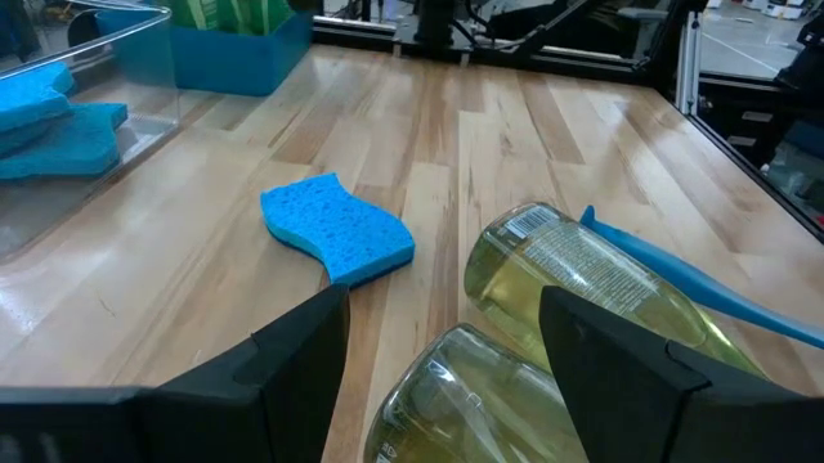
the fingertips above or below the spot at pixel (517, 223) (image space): Below.
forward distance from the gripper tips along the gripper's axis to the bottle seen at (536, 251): 0.101 m.
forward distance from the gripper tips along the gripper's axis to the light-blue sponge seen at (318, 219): 0.182 m.
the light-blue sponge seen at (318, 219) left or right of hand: Left.
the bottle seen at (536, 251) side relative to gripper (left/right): Right.
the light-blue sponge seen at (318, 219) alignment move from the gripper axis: Left 0.078 m / down 0.034 m.
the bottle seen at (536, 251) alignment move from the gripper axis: Right 0.051 m / down 0.025 m.
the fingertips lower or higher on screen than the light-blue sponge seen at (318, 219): Lower.
